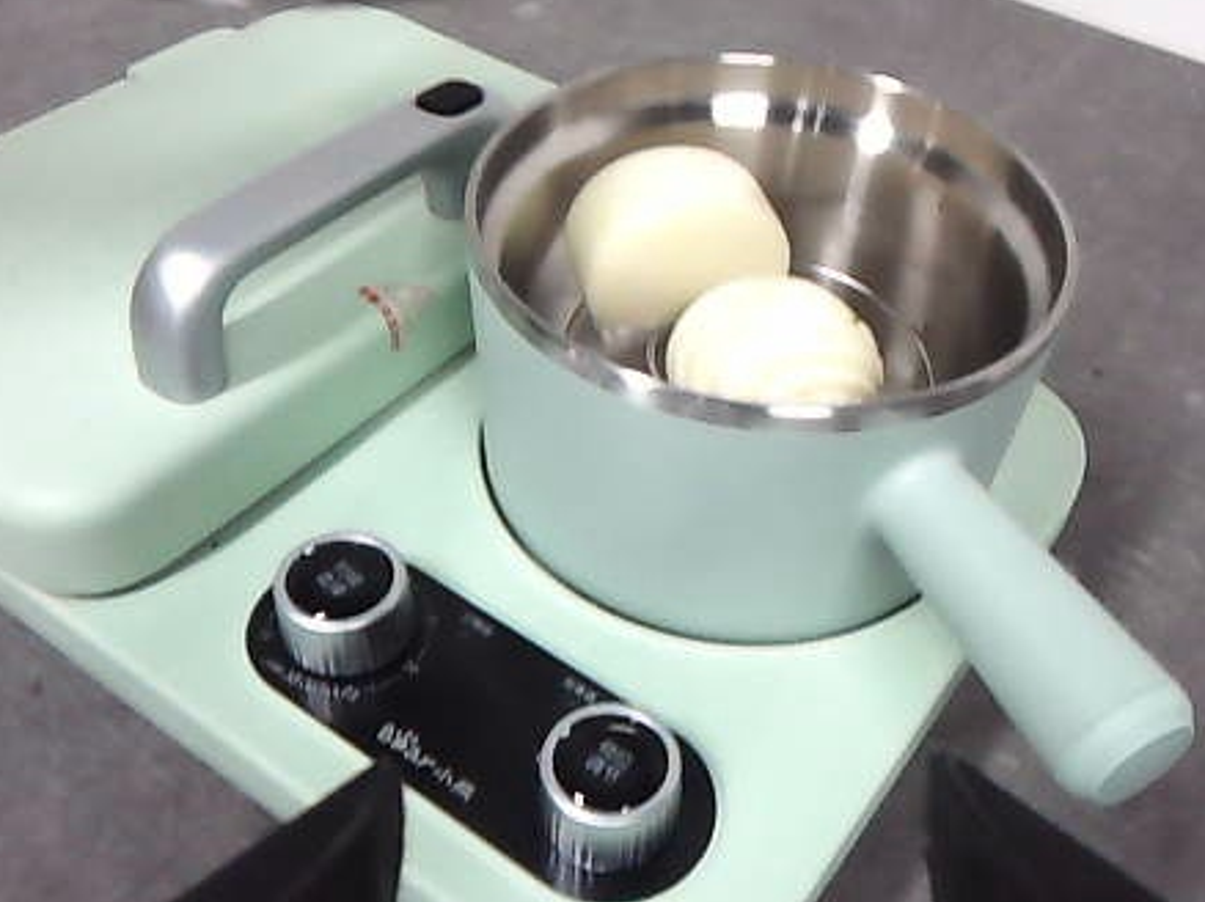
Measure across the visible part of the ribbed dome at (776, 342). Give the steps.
Real span ≈ 5.4 cm
Edges: (667, 342), (873, 342)
Span in pixels = 873 − 667 = 206 px
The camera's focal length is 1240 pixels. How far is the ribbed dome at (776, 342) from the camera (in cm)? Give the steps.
Depth = focal length × real span ÷ span in pixels = 1240 × 5.4 ÷ 206 = 32.5 cm
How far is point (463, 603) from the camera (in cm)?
32.9
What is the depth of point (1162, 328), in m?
0.522
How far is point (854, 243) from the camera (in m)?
0.371
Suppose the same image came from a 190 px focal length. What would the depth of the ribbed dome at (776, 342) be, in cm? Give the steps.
Depth = focal length × real span ÷ span in pixels = 190 × 5.4 ÷ 206 = 5.0 cm
